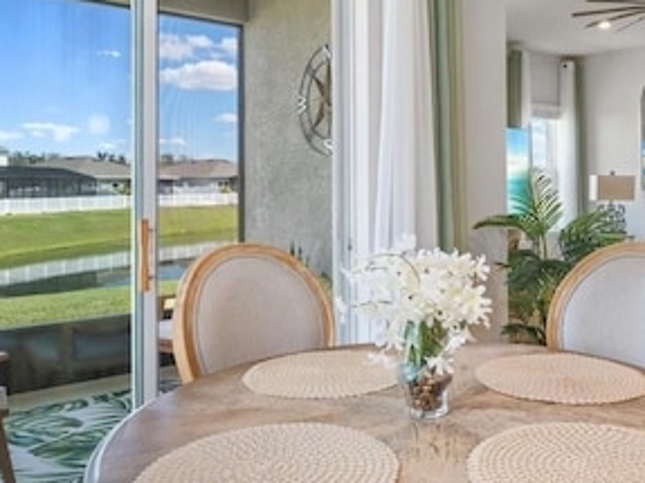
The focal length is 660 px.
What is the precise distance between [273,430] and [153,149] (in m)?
1.46

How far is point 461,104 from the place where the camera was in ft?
9.66

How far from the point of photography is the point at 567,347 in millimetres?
1816

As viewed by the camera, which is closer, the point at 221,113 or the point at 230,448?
the point at 230,448

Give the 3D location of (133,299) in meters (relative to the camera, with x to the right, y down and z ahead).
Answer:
(-0.63, 0.19, 2.42)

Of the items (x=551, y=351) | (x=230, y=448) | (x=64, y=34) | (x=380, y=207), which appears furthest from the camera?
(x=380, y=207)

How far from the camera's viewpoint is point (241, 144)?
9.02 feet

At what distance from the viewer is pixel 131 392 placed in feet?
8.06

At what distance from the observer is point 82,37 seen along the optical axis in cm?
230

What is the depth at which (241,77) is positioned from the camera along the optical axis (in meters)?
2.73

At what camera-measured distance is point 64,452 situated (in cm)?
251

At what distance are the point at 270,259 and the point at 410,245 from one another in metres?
0.86

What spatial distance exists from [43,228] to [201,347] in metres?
0.89

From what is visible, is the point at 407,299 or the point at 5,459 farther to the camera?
the point at 5,459

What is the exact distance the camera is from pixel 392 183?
8.70 feet

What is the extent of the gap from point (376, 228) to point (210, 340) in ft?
3.59

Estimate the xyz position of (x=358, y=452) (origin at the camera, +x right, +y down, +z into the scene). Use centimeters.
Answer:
(6, 32, 104)

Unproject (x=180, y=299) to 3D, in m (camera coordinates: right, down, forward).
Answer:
(-0.35, 0.14, 1.78)

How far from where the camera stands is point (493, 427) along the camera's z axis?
1126 millimetres

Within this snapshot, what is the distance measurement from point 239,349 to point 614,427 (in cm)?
104

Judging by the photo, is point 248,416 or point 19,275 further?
point 19,275

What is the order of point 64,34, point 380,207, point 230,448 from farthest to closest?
1. point 380,207
2. point 64,34
3. point 230,448

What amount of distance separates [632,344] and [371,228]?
4.22ft
